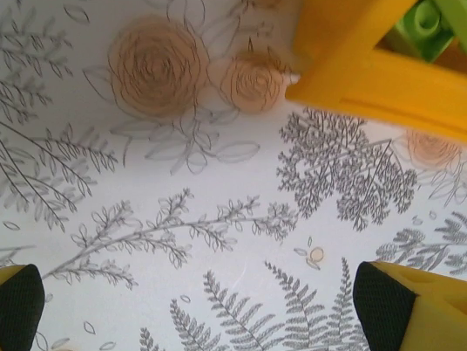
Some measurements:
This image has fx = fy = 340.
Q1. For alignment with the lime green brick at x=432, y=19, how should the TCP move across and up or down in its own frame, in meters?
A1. right: 0.101 m and up: 0.061 m

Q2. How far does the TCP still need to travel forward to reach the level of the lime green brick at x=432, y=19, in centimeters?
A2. 8.5 cm

